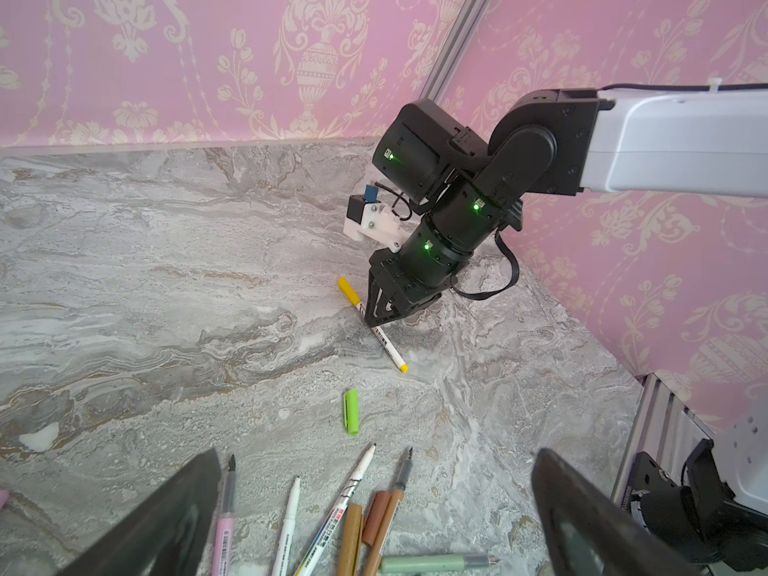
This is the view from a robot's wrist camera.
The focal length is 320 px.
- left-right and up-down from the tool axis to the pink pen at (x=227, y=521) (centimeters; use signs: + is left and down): [11.2, 17.6]
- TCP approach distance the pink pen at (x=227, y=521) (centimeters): 8.5
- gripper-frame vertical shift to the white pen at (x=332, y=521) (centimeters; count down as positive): 20.5
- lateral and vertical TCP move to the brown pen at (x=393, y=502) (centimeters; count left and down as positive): [-1.9, 21.8]
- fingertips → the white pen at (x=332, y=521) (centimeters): 23.0
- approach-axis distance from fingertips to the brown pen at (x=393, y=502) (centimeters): 12.1
